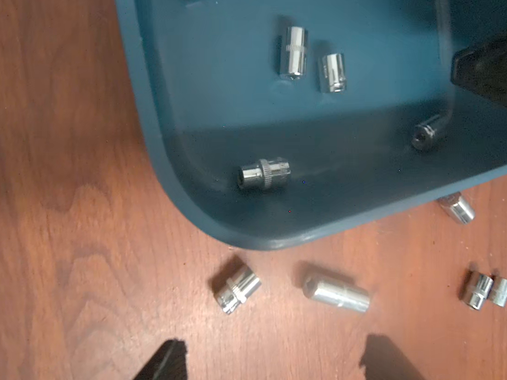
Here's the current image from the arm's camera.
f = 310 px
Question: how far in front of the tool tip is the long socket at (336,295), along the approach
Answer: 9 centimetres

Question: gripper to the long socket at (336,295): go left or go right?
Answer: right

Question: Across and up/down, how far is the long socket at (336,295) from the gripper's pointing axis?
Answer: 4 centimetres to the right; 7 centimetres down

